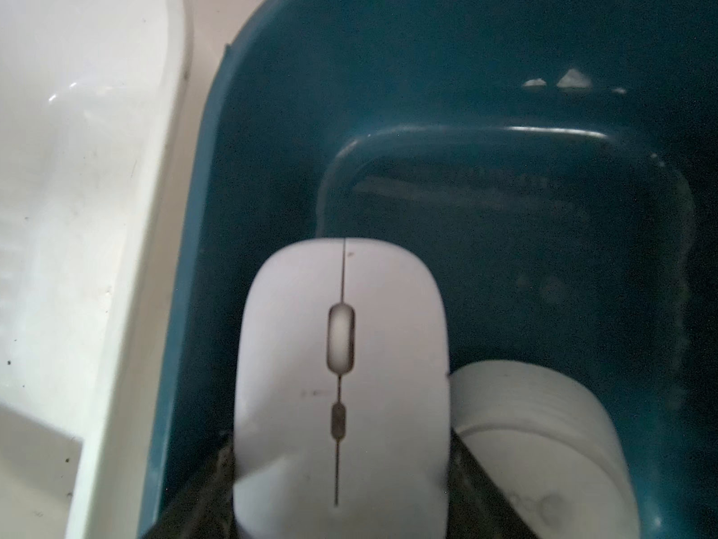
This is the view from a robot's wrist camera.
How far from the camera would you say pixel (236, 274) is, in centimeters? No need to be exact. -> 9
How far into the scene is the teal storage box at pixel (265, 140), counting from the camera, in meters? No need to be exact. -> 0.09
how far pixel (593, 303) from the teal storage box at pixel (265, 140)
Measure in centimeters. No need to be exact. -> 13
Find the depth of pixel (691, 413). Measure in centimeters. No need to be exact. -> 10
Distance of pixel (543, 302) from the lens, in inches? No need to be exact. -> 5
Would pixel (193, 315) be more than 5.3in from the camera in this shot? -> nope
